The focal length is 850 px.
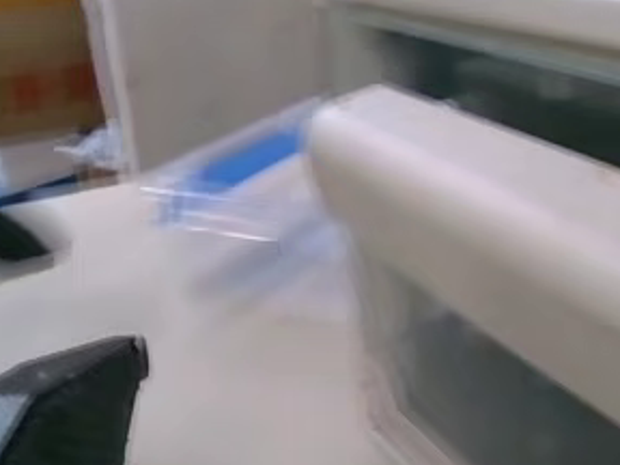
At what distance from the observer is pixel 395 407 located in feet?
0.92

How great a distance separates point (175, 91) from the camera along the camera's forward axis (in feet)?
3.11

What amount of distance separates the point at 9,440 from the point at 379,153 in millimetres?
105

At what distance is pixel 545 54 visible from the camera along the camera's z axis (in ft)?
0.59

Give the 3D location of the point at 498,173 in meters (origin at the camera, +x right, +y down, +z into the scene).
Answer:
(0.032, -0.010, 0.142)

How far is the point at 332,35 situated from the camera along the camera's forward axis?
0.844 feet

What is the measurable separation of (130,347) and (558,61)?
115 millimetres

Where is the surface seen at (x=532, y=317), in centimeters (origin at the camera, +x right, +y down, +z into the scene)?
(3.4, 1.3, 12.5)

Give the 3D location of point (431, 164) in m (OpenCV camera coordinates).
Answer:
(0.022, -0.012, 0.153)

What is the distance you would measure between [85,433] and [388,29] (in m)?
0.18

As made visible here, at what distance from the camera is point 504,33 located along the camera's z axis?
0.624 feet

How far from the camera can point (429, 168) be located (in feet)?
0.50

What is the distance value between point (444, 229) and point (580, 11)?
54mm

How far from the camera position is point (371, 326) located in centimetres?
27.8

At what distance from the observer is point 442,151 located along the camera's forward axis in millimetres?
156

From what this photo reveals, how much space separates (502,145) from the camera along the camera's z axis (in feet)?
0.51
